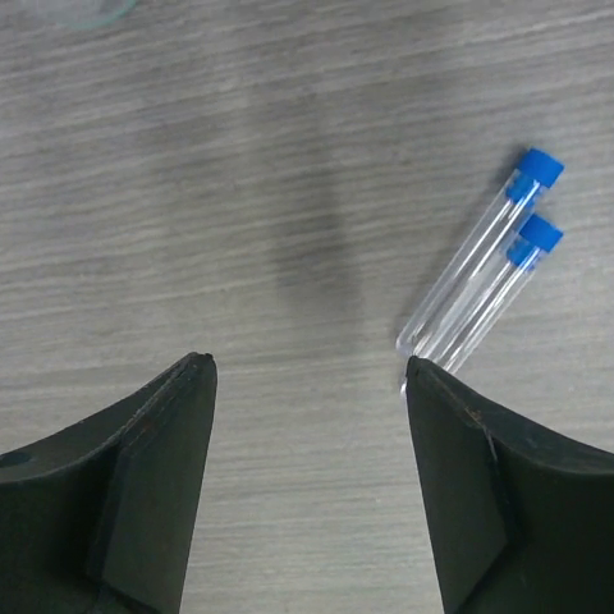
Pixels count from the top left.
How far sideways must you move the gripper to be aligned with the blue-capped test tube @ (537,172)? Reply in plain English.
=> Relative to the jaws, the side-to-side position of the blue-capped test tube @ (537,172) is 7.2 centimeters right.
Going 7 centimeters along the direction the fingers point: short of the blue-capped test tube @ (537,172) still? (Y/N)
=> N
